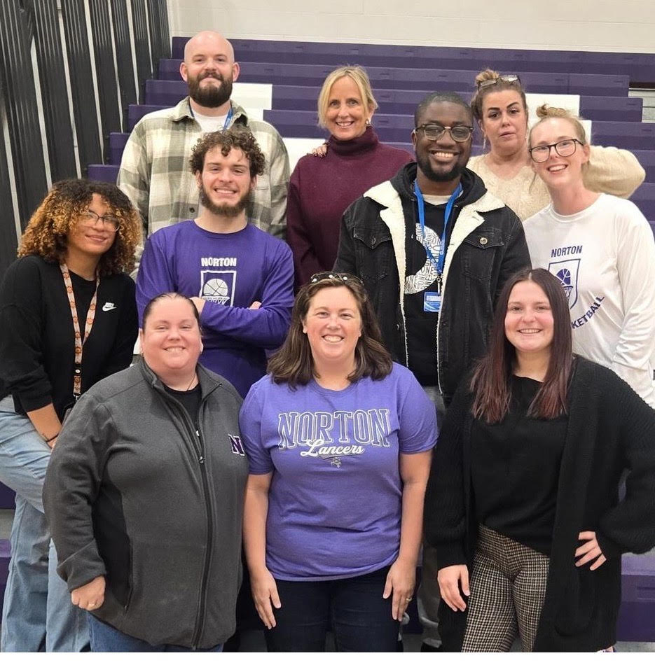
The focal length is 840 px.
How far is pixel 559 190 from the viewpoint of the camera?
195 cm

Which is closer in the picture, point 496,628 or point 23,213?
point 496,628

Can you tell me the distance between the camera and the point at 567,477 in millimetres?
1634

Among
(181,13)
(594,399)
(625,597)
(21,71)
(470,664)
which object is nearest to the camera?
(470,664)

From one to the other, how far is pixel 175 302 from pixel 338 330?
0.34m

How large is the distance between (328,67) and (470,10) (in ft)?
4.64

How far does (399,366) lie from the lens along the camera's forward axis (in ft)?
6.11

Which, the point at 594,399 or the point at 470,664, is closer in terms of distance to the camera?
the point at 470,664

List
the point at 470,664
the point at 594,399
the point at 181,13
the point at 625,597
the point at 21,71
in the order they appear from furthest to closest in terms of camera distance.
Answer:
the point at 181,13 → the point at 21,71 → the point at 625,597 → the point at 594,399 → the point at 470,664

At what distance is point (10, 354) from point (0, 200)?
1.04 meters

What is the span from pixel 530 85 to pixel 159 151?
9.12 ft

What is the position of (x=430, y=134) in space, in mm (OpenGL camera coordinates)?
(241, 473, -1956)

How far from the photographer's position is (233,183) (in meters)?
2.06

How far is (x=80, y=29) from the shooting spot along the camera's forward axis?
361 centimetres

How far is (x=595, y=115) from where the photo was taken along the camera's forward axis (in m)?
4.21

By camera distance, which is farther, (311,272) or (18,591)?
(311,272)

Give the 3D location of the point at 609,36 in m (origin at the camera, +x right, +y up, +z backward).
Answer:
(1.86, 1.99, -5.54)

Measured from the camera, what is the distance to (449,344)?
1.91 meters

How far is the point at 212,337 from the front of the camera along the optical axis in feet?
6.59

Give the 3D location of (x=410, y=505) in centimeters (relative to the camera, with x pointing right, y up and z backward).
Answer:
(18, -37, -182)

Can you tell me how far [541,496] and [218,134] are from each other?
118cm

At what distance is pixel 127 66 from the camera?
414 cm

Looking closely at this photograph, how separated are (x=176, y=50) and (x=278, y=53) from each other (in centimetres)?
62
